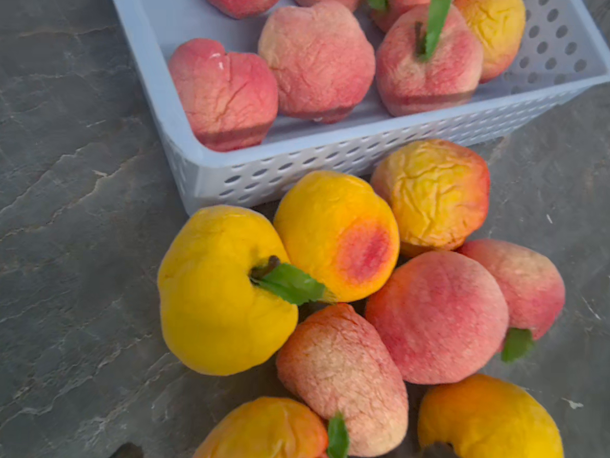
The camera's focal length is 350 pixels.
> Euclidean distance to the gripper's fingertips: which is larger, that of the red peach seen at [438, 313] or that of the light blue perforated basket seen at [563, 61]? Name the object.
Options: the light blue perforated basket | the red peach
the light blue perforated basket
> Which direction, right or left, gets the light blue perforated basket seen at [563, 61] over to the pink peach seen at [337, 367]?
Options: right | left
left
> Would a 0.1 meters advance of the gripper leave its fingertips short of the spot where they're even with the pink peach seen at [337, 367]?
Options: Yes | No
No
